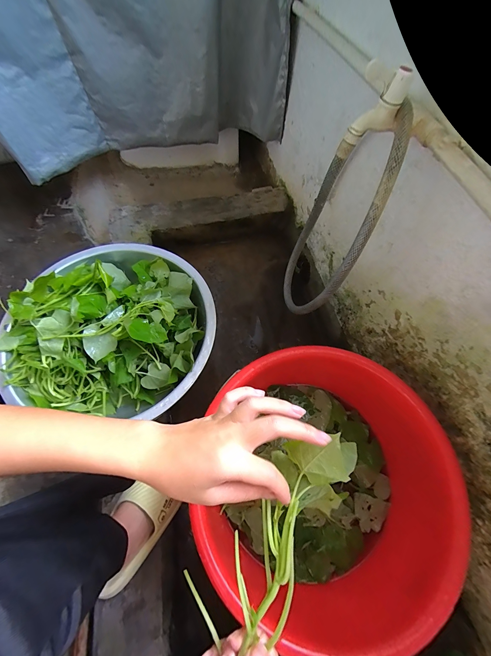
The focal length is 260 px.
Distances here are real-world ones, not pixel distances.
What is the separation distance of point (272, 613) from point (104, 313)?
519 mm

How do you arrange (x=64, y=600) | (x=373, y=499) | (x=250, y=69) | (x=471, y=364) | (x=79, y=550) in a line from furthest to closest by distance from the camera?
(x=250, y=69) > (x=373, y=499) > (x=471, y=364) > (x=79, y=550) > (x=64, y=600)

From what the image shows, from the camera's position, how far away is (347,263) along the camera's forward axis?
0.405m

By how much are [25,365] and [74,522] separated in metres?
0.342

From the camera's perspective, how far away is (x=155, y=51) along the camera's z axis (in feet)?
2.298

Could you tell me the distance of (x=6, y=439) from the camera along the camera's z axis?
0.676 feet

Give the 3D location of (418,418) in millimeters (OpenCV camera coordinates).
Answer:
(252, 132, 393)

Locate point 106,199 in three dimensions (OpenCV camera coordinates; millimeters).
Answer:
(-558, -517, 1046)

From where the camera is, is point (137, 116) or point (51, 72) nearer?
point (51, 72)

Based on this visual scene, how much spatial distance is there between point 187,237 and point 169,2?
55.9 cm

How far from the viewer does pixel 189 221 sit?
85.3cm

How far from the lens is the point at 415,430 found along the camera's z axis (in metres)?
0.401

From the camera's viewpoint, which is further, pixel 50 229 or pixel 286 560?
pixel 50 229

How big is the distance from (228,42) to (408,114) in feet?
2.337

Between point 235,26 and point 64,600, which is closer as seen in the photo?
point 64,600

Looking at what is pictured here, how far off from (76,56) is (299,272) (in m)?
0.840

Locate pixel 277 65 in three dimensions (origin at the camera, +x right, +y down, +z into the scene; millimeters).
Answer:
(90, -747, 748)

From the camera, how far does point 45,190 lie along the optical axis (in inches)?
38.83

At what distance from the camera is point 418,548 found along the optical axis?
36.1 cm

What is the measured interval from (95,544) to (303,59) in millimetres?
1074

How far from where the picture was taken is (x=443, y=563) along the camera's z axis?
324 millimetres

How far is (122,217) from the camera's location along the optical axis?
0.831m

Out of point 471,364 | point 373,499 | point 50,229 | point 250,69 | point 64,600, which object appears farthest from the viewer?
point 50,229
